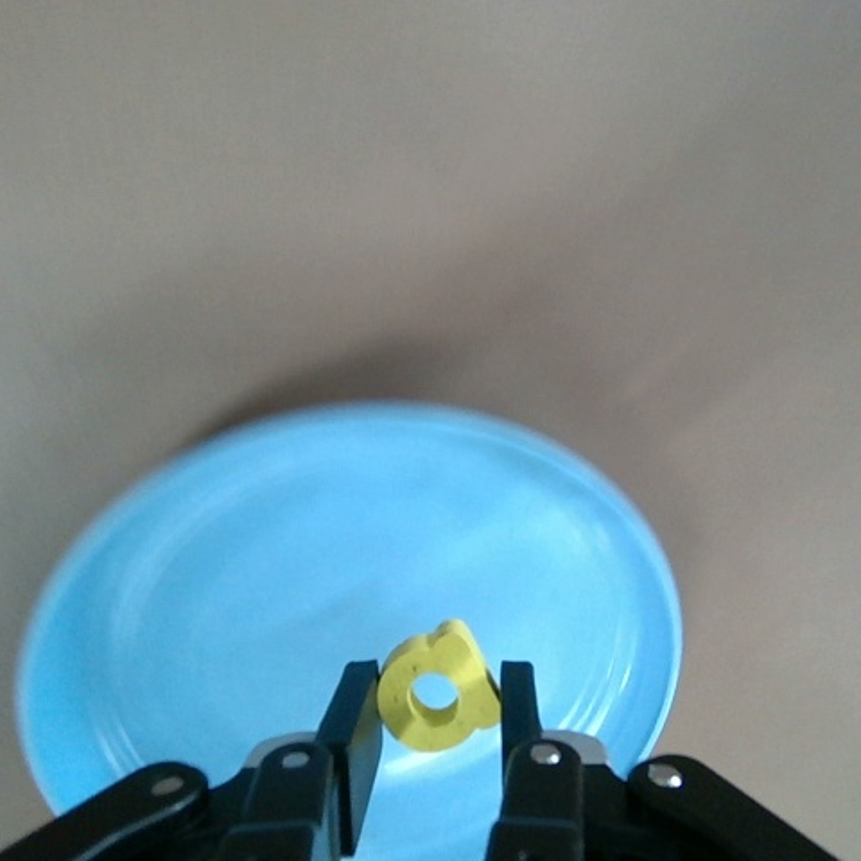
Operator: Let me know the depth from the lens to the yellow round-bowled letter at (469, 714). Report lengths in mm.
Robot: The depth is 148mm.
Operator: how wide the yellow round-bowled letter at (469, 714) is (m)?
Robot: Roughly 0.026m.
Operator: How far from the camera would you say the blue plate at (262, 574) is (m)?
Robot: Its depth is about 0.210m.
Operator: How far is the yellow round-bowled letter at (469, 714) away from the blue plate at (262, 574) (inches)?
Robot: Looks like 3.5in.
